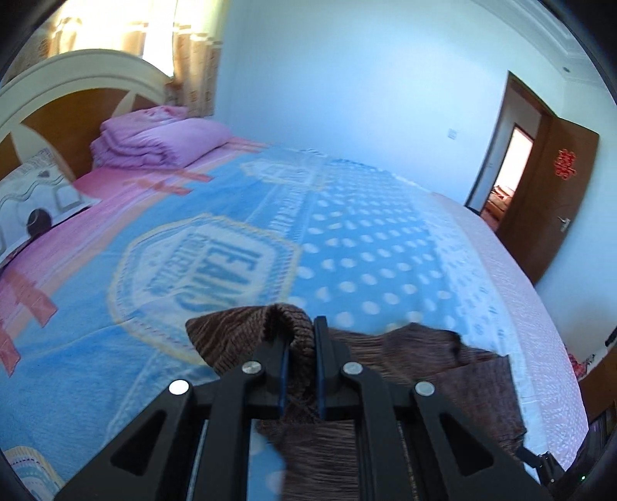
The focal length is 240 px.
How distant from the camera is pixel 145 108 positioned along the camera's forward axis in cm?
78.2

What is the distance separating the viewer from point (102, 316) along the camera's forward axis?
240 mm

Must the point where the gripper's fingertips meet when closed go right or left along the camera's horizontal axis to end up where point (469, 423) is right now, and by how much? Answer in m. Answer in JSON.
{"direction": "right", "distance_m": 0.049}

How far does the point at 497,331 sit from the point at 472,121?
2.079 m

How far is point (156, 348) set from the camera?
0.240m

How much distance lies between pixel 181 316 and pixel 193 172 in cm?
57.1

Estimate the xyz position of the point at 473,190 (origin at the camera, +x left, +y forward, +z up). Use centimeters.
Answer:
(-169.0, 177.9, 70.6)

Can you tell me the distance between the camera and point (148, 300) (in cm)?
29.0

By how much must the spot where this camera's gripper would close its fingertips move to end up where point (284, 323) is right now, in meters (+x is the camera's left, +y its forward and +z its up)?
(0.008, -0.020, 0.006)

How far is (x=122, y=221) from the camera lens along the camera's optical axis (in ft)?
1.343

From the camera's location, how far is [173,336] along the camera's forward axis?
26.1 centimetres

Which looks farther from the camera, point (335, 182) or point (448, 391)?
point (335, 182)

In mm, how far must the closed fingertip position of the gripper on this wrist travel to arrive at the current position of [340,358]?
52

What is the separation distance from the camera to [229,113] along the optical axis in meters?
1.724

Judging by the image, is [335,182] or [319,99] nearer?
[335,182]

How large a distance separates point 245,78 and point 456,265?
209.1 centimetres

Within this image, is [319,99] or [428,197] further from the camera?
[319,99]

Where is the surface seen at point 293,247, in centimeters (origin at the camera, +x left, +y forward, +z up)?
(1.5, 45.9, 2.9)

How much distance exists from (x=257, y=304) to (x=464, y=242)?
0.742m

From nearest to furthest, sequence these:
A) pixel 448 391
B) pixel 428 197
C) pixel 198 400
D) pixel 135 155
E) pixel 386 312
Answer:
pixel 198 400 → pixel 448 391 → pixel 386 312 → pixel 135 155 → pixel 428 197

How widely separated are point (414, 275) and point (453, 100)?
1.998 metres

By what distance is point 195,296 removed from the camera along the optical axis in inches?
12.56

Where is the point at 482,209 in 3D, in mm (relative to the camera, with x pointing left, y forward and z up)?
(-3067, 3026, 901)

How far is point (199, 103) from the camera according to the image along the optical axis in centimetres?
114.6

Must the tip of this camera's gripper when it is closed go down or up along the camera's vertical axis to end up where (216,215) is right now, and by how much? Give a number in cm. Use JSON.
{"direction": "up", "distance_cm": 13.9}

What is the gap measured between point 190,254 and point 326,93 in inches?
73.20

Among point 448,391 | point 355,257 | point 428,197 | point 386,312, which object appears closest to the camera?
point 448,391
